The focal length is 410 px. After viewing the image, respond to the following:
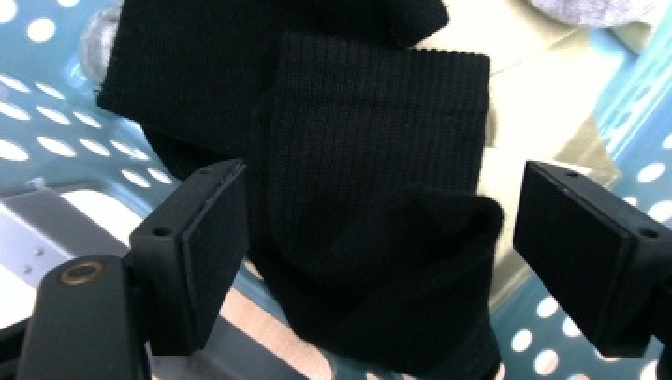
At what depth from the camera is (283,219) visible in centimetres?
11.8

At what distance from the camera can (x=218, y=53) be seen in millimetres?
120

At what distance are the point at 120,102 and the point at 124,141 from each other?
0.03 metres

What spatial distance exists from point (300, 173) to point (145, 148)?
0.07 metres

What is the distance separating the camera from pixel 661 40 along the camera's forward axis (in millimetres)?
156

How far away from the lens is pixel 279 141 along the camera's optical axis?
0.11 metres

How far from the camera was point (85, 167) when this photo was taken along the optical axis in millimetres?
109

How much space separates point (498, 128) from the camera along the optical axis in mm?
149

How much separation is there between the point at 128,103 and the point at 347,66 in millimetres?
64

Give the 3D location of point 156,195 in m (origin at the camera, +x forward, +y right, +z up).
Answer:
(0.122, -0.053, -0.002)

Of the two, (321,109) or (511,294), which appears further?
(511,294)

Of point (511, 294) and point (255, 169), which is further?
point (511, 294)

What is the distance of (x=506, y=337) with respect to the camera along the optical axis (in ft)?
0.48

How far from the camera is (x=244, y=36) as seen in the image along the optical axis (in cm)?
11.3

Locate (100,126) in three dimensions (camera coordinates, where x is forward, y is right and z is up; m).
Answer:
(0.141, -0.080, 0.022)

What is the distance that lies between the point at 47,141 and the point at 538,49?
0.16 metres
